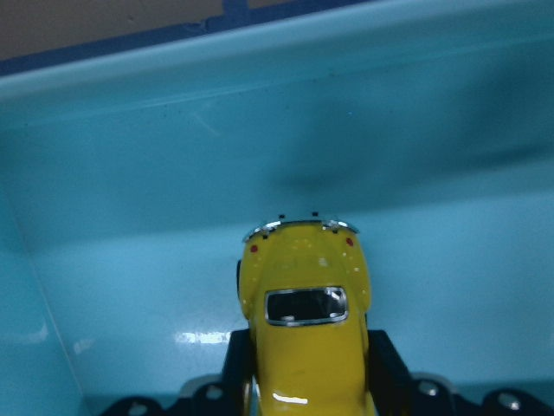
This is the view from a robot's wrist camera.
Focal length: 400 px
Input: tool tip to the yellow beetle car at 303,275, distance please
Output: ~1.7 inches
